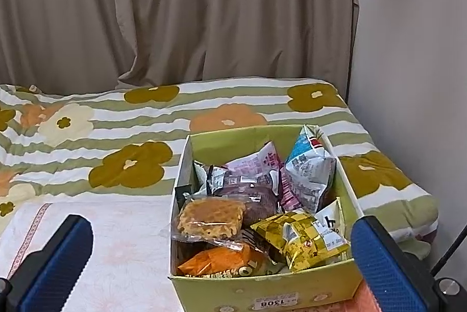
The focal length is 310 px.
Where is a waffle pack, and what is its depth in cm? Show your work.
Location: (212, 215)
Edge pixels: (178, 218), (243, 218)
Size in pixels = 243 - 178 = 65 px
True size ≈ 8.3 cm
Depth = focal length × true size / size in pixels = 310 × 8.3 / 65 = 39.6 cm
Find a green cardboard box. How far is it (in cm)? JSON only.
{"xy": [269, 294], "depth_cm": 33.9}
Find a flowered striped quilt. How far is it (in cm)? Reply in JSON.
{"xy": [116, 149], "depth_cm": 111.7}
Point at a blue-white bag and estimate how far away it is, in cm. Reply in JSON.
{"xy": [307, 167], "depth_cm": 45.5}
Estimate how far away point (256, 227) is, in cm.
41.7
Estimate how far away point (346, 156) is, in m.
0.936
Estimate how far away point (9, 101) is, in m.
1.376
